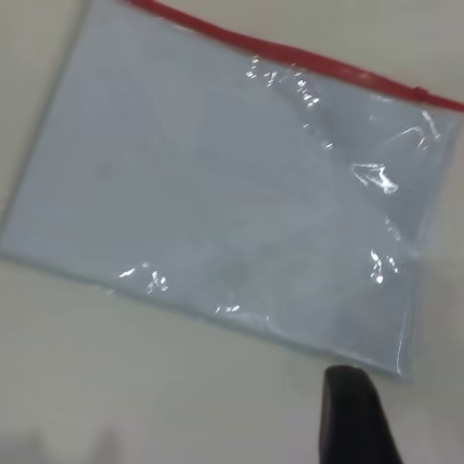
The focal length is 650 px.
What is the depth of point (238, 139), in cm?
51.1
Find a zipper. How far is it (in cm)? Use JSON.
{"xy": [304, 59], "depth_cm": 53.8}
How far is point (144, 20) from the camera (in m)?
0.512
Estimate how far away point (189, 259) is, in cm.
47.4
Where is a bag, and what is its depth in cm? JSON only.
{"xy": [228, 203], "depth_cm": 49.5}
